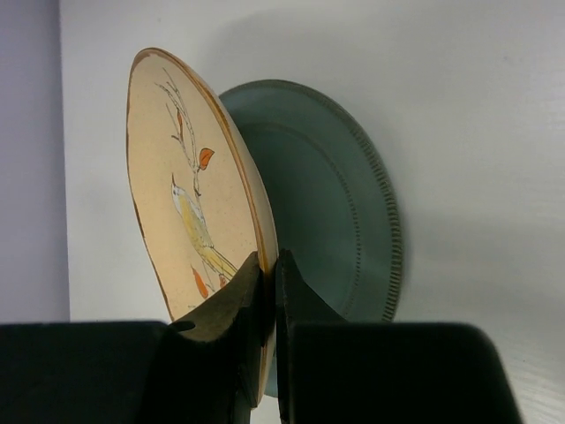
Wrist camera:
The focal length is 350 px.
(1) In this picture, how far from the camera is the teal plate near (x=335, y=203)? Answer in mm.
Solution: about 208 millimetres
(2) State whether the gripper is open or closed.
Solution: Closed, gripping the tilted plate
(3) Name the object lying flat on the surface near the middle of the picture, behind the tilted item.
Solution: A dark green-teal plate
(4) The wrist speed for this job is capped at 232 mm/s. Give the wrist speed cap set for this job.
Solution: 232 mm/s
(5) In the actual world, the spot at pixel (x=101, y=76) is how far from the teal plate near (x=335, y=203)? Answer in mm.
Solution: about 363 millimetres
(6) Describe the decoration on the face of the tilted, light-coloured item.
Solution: It shows a yellowish bird with a thin branch and orange leaves.
